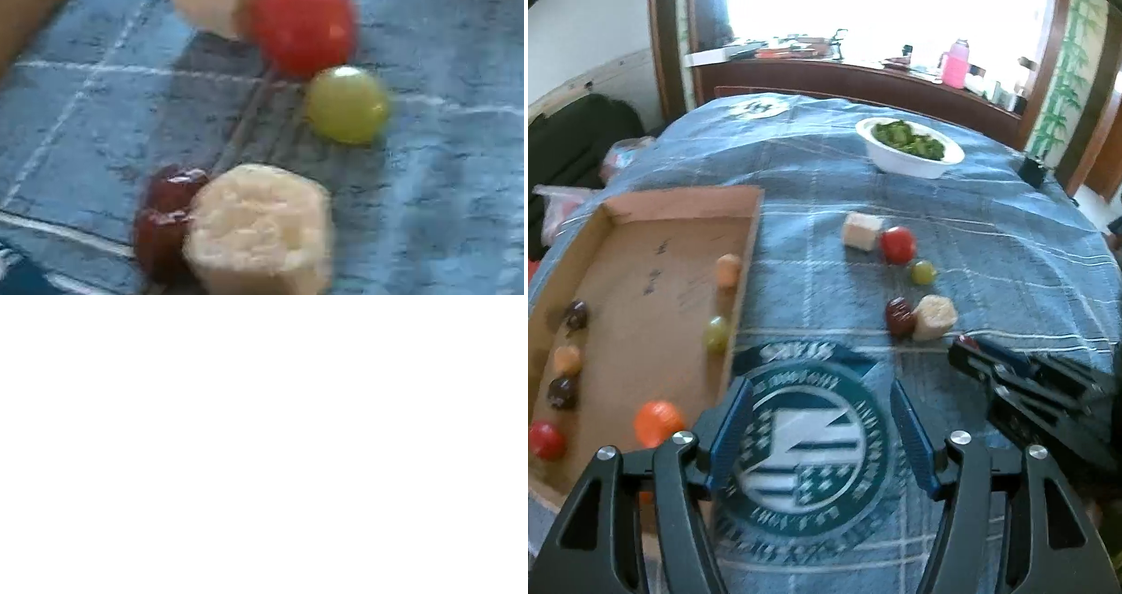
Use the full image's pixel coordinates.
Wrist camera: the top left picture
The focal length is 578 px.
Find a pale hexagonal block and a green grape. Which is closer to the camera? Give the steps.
Pale hexagonal block: pixel (260, 237), depth ≈ 11.9 cm
Green grape: pixel (348, 104), depth ≈ 15.1 cm
Compare the depths: 11.9 < 15.1
Answer: pale hexagonal block
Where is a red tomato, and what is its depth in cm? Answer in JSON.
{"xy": [305, 21], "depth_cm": 16.2}
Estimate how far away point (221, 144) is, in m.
0.168
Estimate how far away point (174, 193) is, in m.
0.139
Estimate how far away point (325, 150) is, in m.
0.159
